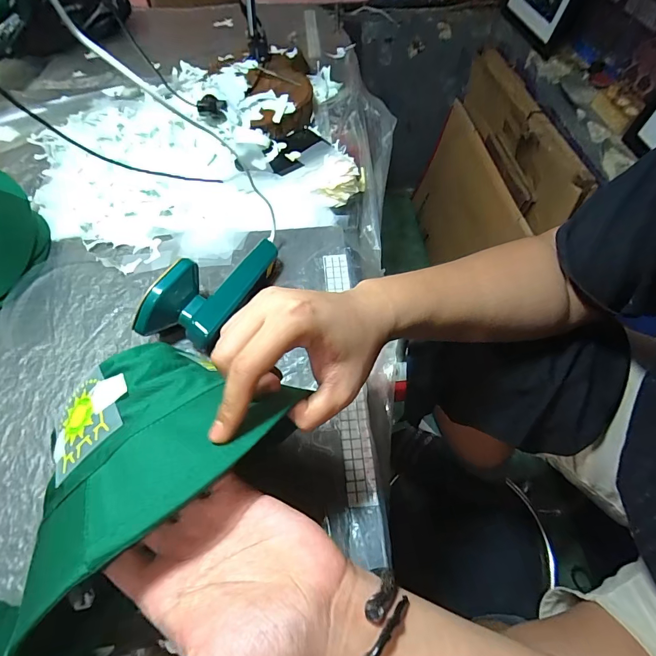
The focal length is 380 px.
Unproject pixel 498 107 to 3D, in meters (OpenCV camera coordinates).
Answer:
(0.587, -0.760, 1.305)

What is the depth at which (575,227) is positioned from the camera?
0.333m

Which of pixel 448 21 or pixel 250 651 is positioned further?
pixel 448 21

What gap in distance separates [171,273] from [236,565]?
0.301 m

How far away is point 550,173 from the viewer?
3.530 feet

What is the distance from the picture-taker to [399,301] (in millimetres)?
291

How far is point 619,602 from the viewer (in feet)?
1.125

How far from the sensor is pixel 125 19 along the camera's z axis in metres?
1.011

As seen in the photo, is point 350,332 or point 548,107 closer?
point 350,332

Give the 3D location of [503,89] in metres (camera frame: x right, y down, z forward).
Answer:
(0.602, -0.817, 1.297)

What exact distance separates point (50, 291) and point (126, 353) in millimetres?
315

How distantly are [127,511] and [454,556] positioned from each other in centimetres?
66.4

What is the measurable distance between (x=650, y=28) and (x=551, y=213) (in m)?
0.440

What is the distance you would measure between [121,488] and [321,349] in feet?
0.449

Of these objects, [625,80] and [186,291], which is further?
[625,80]

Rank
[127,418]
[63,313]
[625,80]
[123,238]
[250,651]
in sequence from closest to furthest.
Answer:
[250,651]
[127,418]
[63,313]
[123,238]
[625,80]

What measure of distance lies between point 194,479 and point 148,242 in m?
0.435

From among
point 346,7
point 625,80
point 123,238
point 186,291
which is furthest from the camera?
point 346,7

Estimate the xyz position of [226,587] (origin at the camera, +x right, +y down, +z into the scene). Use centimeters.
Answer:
(-5.4, 13.7, 20.0)

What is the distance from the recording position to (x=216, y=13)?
103.2cm

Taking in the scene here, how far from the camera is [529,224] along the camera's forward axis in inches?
44.32

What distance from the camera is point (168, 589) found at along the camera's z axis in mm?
203

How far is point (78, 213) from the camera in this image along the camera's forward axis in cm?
56.9
